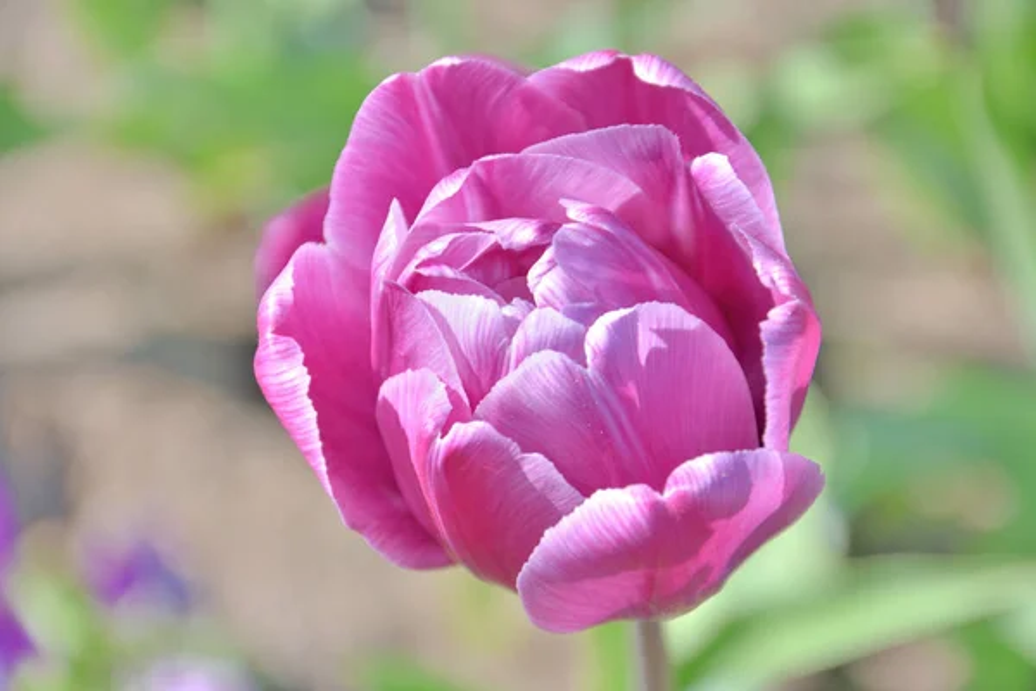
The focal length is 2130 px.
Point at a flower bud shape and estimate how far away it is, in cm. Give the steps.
Location: (546, 337)
Opposite edges: (370, 99), (727, 576)
Apparent size = √((727 − 370)² + (576 − 99)²) = 596 px
Actual size ≈ 7.2 cm
Distance = focal length × actual size ÷ apparent size = 2130 × 7.2 ÷ 596 = 25.7 cm
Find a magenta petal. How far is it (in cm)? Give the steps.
Location: (335, 399)
Opposite edges: (287, 268), (404, 565)
Apparent size = √((404 − 287)² + (565 − 268)²) = 319 px
Actual size ≈ 4.0 cm
Distance = focal length × actual size ÷ apparent size = 2130 × 4.0 ÷ 319 = 26.7 cm
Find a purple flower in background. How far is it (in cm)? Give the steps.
Location: (133, 577)
Opposite edges: (83, 564), (189, 591)
Apparent size = √((189 − 83)² + (591 − 564)²) = 109 px
Actual size ≈ 2.9 cm
Distance = focal length × actual size ÷ apparent size = 2130 × 2.9 ÷ 109 = 56.7 cm
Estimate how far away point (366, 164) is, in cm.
27.1
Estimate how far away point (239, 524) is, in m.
0.748
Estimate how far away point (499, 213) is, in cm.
26.6
